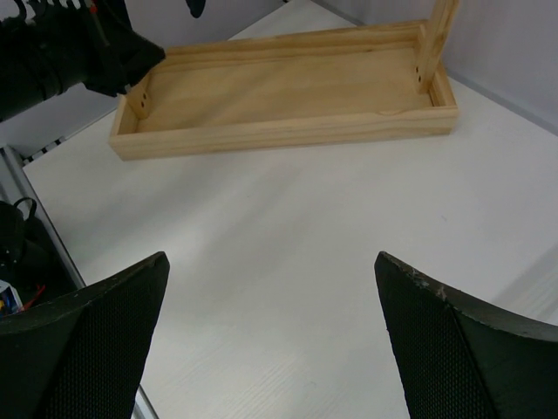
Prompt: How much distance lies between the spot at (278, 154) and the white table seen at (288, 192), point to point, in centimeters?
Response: Roughly 7.9 cm.

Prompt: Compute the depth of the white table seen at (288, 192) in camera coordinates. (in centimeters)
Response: Roughly 54.2 cm.

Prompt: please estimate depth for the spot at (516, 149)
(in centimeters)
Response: Roughly 53.3 cm.

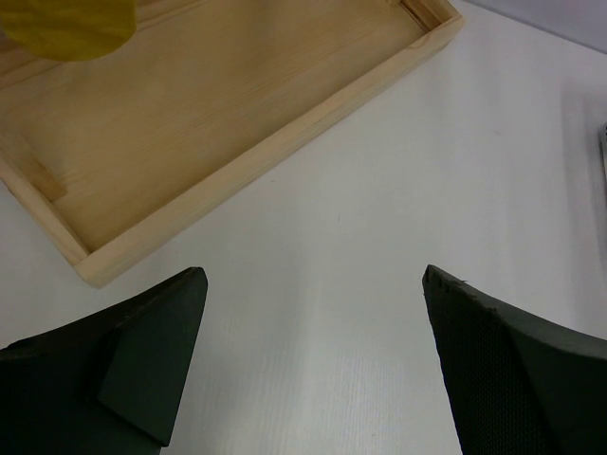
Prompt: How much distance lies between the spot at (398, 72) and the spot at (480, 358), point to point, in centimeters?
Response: Roughly 44.9 cm.

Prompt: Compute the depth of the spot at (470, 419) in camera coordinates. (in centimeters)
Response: Roughly 10.4 cm.

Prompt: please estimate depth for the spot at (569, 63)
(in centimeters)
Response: Roughly 63.5 cm.

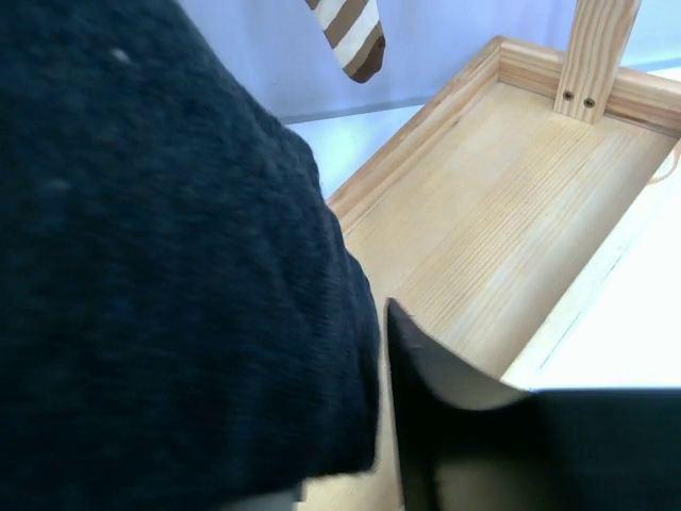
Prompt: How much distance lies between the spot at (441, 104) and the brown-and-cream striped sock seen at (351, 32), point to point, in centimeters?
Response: Roughly 12.1 cm.

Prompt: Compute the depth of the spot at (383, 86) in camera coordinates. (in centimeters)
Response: Roughly 53.9 cm.

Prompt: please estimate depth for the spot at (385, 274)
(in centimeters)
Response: Roughly 39.9 cm.

